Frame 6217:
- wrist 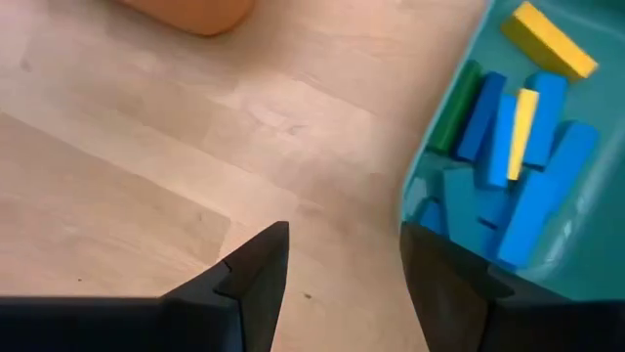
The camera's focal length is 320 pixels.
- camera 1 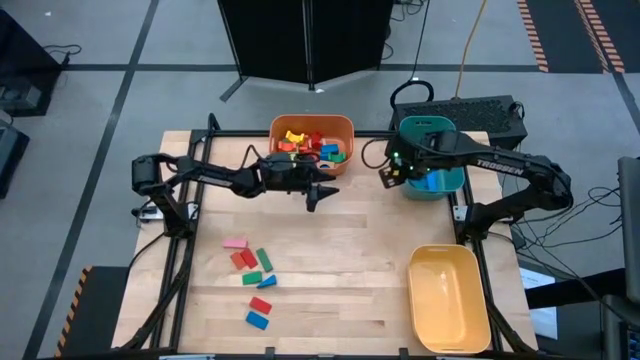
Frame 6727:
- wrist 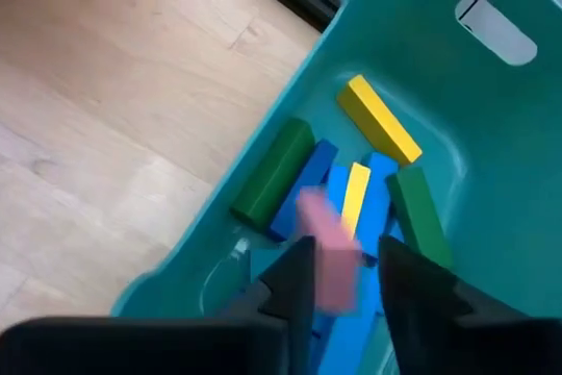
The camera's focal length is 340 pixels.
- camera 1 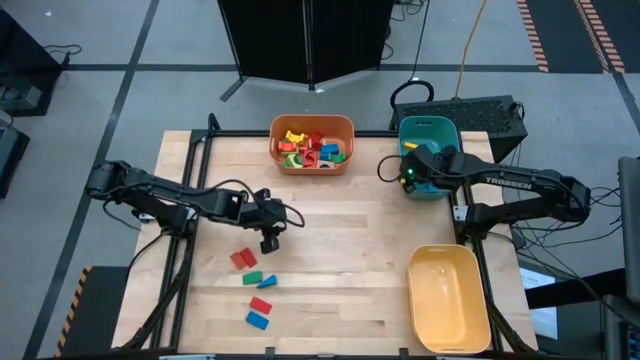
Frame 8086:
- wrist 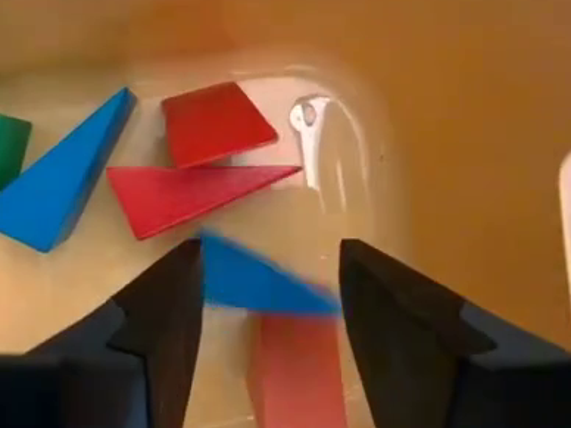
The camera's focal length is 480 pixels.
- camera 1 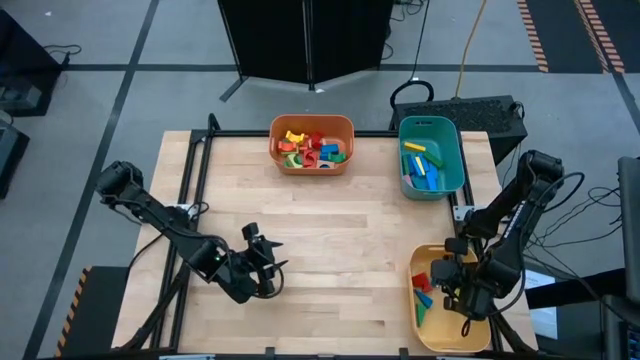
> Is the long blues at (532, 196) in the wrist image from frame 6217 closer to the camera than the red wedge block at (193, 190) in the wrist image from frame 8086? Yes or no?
no
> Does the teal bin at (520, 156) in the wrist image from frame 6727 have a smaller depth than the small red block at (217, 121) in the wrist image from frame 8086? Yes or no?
no
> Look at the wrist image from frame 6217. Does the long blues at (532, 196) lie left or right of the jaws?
right
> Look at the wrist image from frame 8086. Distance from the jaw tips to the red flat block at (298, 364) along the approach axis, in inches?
1.1
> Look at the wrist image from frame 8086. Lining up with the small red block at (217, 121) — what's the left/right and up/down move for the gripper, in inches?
left 0.5, up 0.7
